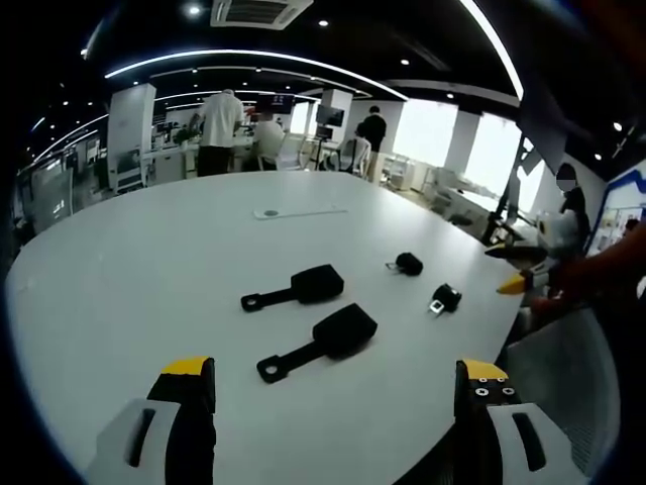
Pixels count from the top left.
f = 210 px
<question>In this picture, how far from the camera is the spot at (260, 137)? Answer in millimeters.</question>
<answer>2219 mm</answer>
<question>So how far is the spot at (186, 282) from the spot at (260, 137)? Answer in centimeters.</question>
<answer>252.3 cm</answer>
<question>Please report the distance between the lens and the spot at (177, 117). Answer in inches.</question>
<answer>137.6 in</answer>
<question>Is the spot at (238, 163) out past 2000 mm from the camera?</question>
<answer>Yes</answer>
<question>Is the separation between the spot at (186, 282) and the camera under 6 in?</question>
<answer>No</answer>
